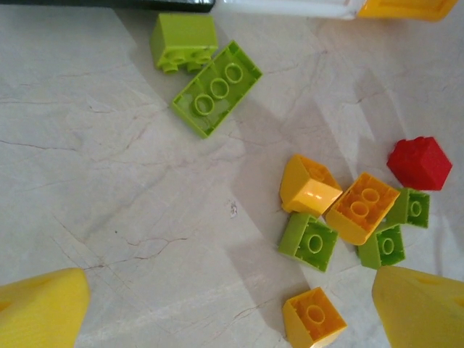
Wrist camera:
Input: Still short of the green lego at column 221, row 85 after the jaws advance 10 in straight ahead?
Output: nope
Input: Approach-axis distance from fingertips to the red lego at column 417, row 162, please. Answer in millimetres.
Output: 154 mm
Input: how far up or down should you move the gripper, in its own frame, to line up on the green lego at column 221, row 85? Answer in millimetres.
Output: 43 mm up
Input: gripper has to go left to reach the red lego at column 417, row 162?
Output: nope
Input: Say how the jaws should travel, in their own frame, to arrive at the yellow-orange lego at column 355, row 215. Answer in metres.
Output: 0.10 m right, 0.05 m down, 0.11 m forward
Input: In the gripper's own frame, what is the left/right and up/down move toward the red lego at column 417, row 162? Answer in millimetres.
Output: 163 mm right, 25 mm down
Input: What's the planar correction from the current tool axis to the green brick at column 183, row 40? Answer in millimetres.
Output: 25 mm left, 71 mm up
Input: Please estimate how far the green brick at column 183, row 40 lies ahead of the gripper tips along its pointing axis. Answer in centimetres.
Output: 11 cm
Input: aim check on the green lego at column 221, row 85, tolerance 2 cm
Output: nope
